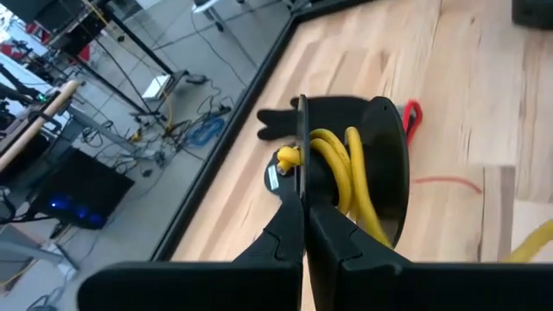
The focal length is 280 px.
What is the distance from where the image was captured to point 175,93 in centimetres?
288.6

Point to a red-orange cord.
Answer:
(413, 117)

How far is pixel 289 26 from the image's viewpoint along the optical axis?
0.570 meters

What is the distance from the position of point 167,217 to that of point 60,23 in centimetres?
163.1

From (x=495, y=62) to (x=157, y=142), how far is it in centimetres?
251.8

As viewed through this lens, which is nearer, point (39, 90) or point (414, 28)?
point (414, 28)

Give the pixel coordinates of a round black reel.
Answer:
[367,164]

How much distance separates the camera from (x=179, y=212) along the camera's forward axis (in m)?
0.410

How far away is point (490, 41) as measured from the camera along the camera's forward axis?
1.016 feet

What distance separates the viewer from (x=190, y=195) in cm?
41.8

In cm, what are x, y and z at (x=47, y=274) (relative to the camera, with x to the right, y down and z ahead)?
(-184.3, 92.8, 221.1)

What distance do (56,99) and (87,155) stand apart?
444mm

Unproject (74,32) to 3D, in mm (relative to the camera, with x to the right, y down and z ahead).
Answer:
(-1541, -949, 2090)

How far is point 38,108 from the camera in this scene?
6.025 feet

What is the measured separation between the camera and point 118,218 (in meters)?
2.101

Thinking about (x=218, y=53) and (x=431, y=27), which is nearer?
(x=431, y=27)

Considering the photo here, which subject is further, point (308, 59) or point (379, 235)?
point (308, 59)

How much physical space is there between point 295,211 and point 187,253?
33.9cm

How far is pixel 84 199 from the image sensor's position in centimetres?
207.4
